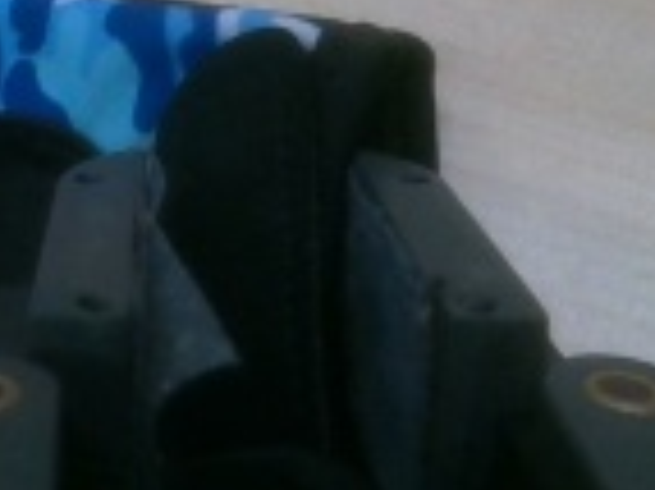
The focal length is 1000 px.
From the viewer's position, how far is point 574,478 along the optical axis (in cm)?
6.8

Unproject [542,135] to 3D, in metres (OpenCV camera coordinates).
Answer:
(0.026, -0.014, 0.131)

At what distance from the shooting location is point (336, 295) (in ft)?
0.31

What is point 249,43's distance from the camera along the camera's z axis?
0.338 ft

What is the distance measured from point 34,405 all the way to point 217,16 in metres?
0.06

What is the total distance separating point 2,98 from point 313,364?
0.160 ft

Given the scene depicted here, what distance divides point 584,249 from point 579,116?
1.7cm

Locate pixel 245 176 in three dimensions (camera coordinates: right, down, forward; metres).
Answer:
(-0.008, -0.007, 0.096)

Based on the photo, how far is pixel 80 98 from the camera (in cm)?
10.9

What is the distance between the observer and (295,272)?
0.09m

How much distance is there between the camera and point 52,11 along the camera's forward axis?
11.2 cm

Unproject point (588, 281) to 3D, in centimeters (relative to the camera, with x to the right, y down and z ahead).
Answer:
(3.0, 0.4, 12.5)

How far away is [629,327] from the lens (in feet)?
0.41

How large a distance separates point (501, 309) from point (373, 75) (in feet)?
0.12

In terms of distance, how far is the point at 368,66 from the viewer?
0.343ft

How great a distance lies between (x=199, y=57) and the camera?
0.353 feet

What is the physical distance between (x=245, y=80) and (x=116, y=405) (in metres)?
0.04
